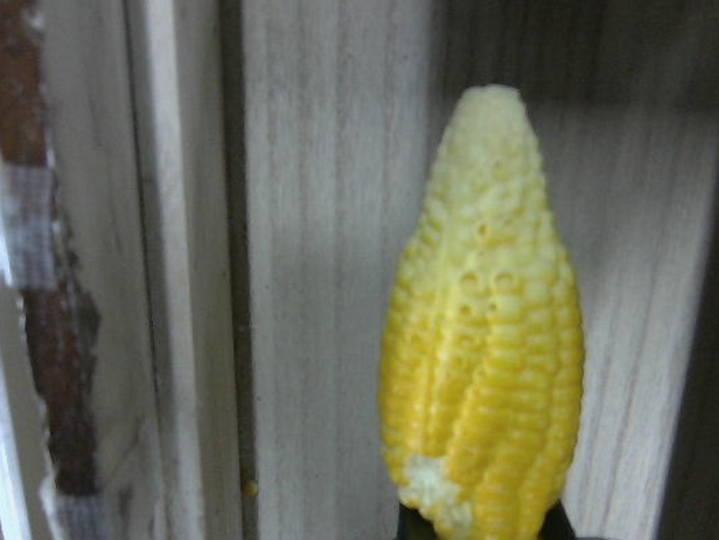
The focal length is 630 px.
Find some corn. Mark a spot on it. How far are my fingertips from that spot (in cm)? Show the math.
Where the fingertips would meet: pixel (475, 512), depth ≈ 16.0 cm
Corn: pixel (483, 364), depth ≈ 11.6 cm
Ahead = object depth - fingertip depth = 11.6 - 16.0 = -4.4 cm
Right of the fingertips ≈ -0.2 cm
Down from the fingertips ≈ -4.3 cm
Total distance = √(ahead² + right² + down²) = √((-4.4)² + (-0.2)² + (-4.3)²) = 6.2 cm
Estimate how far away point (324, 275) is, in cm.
18.1
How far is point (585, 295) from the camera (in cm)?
18.5
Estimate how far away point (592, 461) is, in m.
0.20
